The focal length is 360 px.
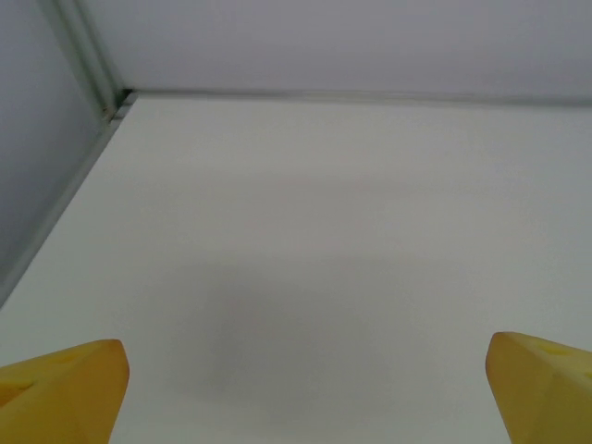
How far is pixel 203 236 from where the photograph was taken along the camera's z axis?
0.33 metres

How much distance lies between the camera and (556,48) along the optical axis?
0.45 metres

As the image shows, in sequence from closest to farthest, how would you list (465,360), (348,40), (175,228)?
1. (465,360)
2. (175,228)
3. (348,40)

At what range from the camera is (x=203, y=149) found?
16.15 inches

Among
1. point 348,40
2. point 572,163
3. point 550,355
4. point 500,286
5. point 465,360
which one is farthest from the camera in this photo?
point 348,40

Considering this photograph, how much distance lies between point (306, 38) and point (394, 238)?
0.31 metres

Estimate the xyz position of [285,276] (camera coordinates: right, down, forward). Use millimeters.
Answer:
(-7, 45, 302)

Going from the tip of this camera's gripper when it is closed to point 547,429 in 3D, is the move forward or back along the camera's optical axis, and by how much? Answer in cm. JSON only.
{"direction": "back", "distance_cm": 2.2}

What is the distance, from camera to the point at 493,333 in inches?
10.45

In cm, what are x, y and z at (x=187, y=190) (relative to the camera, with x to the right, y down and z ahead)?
(-10.8, -3.2, 36.9)

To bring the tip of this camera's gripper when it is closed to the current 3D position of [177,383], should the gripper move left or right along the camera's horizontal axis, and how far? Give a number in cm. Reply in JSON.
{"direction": "left", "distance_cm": 8.2}

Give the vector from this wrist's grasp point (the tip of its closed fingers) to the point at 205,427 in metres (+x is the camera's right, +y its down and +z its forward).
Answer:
(-0.058, 0.097, 0.137)

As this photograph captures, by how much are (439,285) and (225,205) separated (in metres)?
0.21

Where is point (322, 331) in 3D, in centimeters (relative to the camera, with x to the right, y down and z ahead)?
(2.2, 8.2, 27.1)

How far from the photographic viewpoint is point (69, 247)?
32.6cm

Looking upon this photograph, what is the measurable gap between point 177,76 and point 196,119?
138 mm

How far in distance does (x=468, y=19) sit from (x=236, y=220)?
0.37 metres

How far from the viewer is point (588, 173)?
37.7 centimetres

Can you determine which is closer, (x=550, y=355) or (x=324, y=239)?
(x=550, y=355)

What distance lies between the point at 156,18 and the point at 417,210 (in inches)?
16.28

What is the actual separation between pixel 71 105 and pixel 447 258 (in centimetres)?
49.1

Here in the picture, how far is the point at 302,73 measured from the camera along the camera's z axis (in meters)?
0.51

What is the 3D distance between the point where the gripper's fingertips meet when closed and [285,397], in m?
0.17

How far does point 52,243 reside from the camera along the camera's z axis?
12.95 inches

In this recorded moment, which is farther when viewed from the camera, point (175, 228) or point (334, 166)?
point (334, 166)

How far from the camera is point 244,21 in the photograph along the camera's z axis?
47.0 cm

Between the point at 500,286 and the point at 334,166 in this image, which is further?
the point at 334,166
